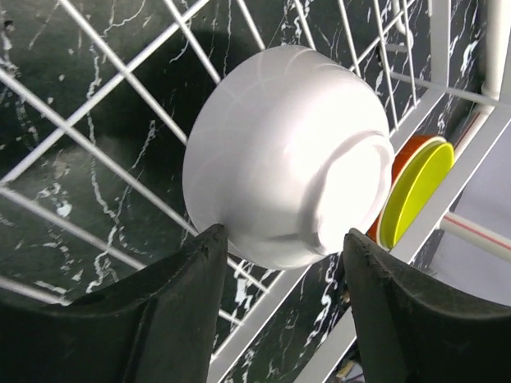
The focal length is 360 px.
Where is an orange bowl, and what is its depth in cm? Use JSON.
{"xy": [417, 144], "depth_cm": 30.1}
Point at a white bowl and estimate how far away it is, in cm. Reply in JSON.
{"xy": [289, 156], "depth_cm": 12.8}
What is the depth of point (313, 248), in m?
0.147
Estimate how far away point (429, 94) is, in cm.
28.5
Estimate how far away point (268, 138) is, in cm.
12.7
